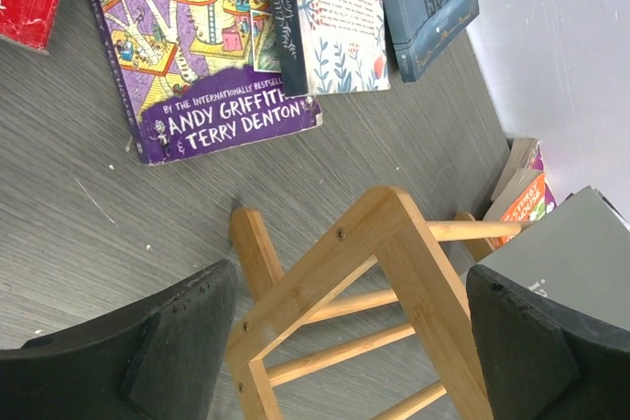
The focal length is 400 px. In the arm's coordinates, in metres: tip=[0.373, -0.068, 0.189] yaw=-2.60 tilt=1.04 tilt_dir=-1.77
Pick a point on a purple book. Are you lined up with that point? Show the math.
Purple book: pixel (190, 49)
Spot straight below the gripper: (158, 217)
Error right in the picture ≈ 0.016 m
Error up in the picture ≈ 0.104 m
Picture right, in the arm's axes = (cos(yaw), sin(yaw)) = (cos(-2.60), sin(-2.60)) = (-0.857, -0.516)
Picture up, in the arm's axes = (-sin(yaw), cos(yaw)) = (0.516, -0.857)
Move = error right × picture right + error up × picture up = 0.016 × (-0.857, -0.516) + 0.104 × (0.516, -0.857) = (0.040, -0.097) m
New position = tip + move = (0.373, -0.068) + (0.040, -0.097) = (0.413, -0.165) m
Length of the move = √(0.040² + (-0.097)²) = 0.105 m
Lined up (within 0.02 m)? 0.105 ≥ 0.02, so no
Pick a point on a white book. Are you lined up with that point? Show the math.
White book: pixel (579, 258)
Spot straight below the gripper: (158, 217)
Error right in the picture ≈ 0.286 m
Error up in the picture ≈ -0.052 m
Picture right, in the arm's axes = (cos(yaw), sin(yaw)) = (cos(-2.60), sin(-2.60)) = (-0.857, -0.516)
Picture up, in the arm's axes = (-sin(yaw), cos(yaw)) = (0.516, -0.857)
Move = error right × picture right + error up × picture up = 0.286 × (-0.857, -0.516) + (-0.052) × (0.516, -0.857) = (-0.272, -0.103) m
New position = tip + move = (0.373, -0.068) + (-0.272, -0.103) = (0.101, -0.171) m
Length of the move = √((-0.272)² + (-0.103)²) = 0.291 m
Lined up (within 0.02 m)? 0.291 ≥ 0.02, so no
